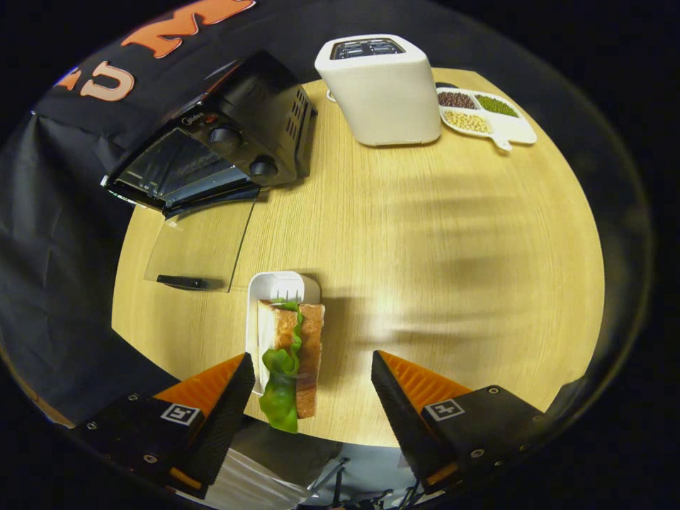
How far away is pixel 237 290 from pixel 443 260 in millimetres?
269

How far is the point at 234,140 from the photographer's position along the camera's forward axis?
19.5cm

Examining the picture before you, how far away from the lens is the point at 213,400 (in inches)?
2.87

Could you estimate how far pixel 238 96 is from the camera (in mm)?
177

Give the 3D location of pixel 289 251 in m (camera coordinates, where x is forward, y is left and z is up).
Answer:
(0.292, 0.065, 0.005)

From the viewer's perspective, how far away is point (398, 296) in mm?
239

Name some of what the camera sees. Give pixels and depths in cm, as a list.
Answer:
- white tray (282, 287): 26.1 cm

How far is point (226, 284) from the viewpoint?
0.308 m

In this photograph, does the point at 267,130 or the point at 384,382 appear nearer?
the point at 384,382

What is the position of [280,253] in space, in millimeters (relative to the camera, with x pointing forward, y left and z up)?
(295, 77, 3)

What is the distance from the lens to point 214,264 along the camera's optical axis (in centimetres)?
32.6

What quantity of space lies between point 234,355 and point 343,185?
307mm

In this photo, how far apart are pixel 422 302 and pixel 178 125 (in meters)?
0.335

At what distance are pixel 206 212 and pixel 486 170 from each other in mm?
460

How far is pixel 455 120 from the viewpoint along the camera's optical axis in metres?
0.267

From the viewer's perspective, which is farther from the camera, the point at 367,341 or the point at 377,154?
the point at 377,154

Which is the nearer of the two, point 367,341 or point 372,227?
point 367,341

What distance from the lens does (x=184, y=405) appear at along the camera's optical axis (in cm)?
6.2
